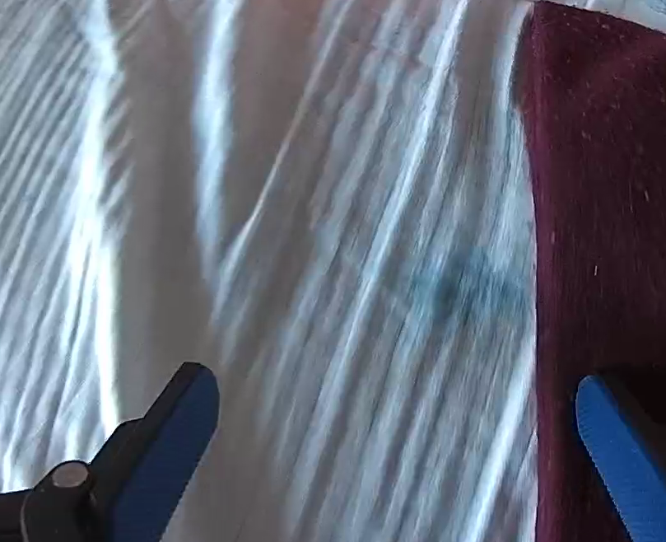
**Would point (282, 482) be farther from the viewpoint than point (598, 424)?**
Yes

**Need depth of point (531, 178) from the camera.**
14.1 centimeters

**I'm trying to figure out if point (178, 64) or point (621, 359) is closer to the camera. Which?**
Point (621, 359)

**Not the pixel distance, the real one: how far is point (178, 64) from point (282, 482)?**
14.0 centimeters

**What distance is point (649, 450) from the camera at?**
7.5 centimeters

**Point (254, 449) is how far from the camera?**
13.1 centimeters

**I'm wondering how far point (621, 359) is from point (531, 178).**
6.0 centimeters

